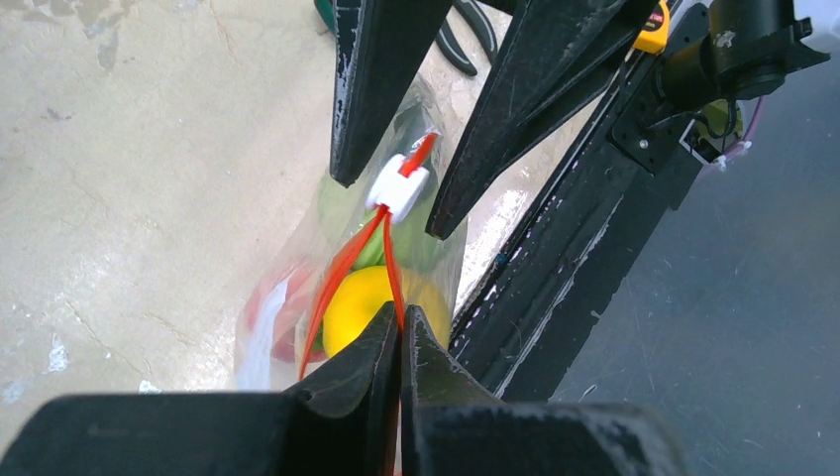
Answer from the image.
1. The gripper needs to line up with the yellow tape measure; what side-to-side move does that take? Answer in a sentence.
To line the gripper up with the yellow tape measure, it needs to move 0.244 m right.
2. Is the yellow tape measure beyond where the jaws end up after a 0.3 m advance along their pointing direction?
yes
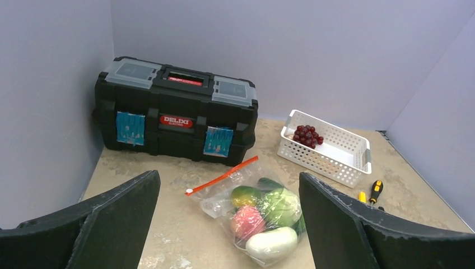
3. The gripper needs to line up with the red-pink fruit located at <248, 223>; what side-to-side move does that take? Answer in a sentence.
To line the gripper up with the red-pink fruit located at <248, 223>, it needs to move 0.024 m right.
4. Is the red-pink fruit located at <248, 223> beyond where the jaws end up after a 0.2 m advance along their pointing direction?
no
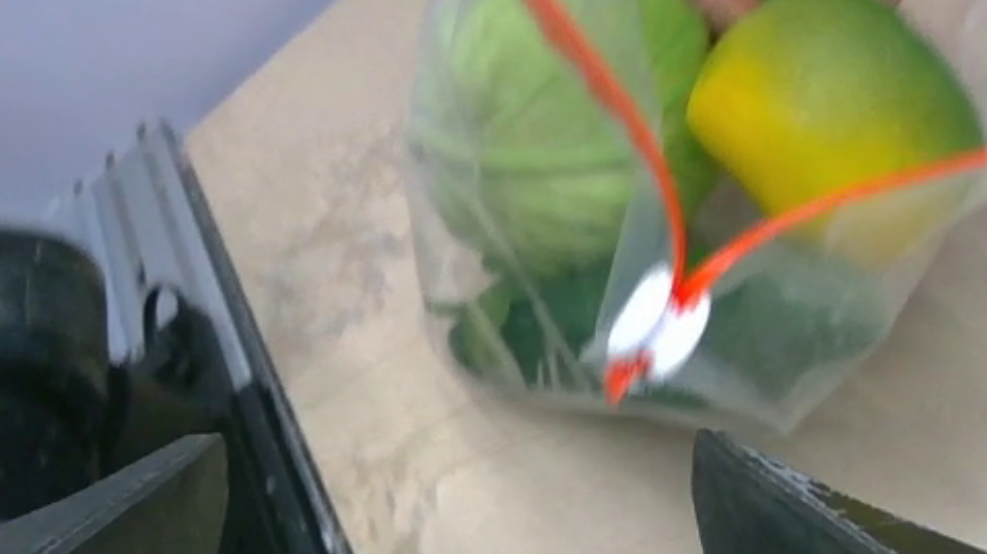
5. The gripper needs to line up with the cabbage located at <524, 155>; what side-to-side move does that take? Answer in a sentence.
To line the gripper up with the cabbage located at <524, 155>, it needs to move 0.021 m right.
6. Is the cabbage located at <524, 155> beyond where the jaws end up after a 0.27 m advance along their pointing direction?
no
